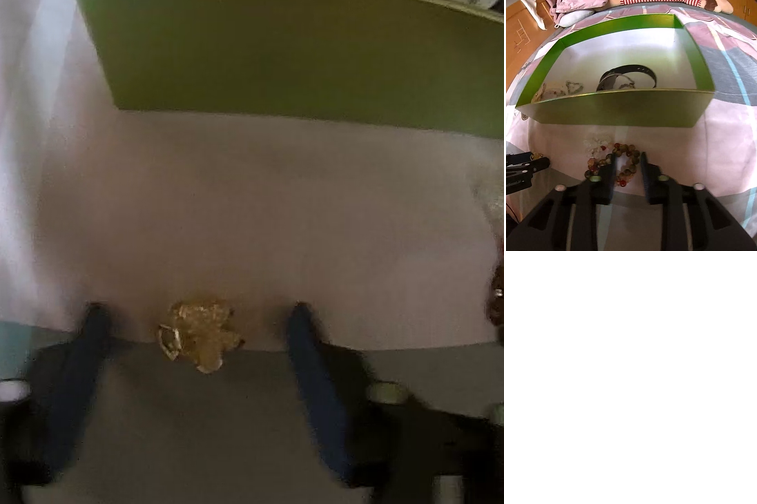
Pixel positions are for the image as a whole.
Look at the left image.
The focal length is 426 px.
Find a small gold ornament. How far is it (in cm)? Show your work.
Position in the image: (198, 333)
Endpoints: (171, 307), (224, 354)
Span in the image = √((224 − 171)² + (354 − 307)²) = 71 px
Real span ≈ 2.0 cm
Depth = focal length × real span / span in the image = 426 × 2.0 / 71 = 12.0 cm
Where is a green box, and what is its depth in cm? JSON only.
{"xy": [265, 40], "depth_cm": 9.0}
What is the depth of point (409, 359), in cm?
12.5
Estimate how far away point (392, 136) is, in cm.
13.8
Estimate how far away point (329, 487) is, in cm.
11.6
